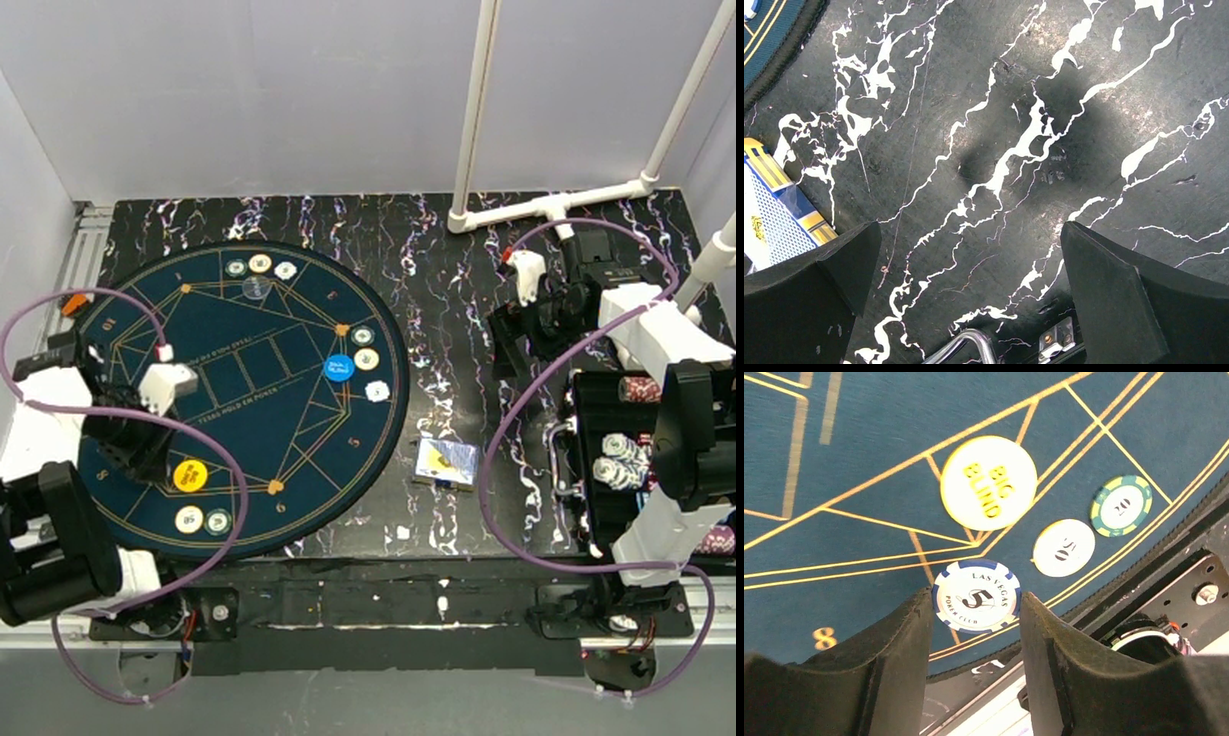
In this photo, of the marbled table at 1122,115 and the point at 1109,283, the more distant one is the marbled table at 1122,115.
The point at 1093,134 has a depth from the camera of 7.4in.
From the viewpoint of this photo, the point at 1081,95 is 7.2in away.
The camera sees the point at 1190,18 at a depth of 6.4in.
The depth of the point at 1059,189 is 7.9in.
Seen from the camera, the point at 1144,193 lies at a depth of 7.5in.
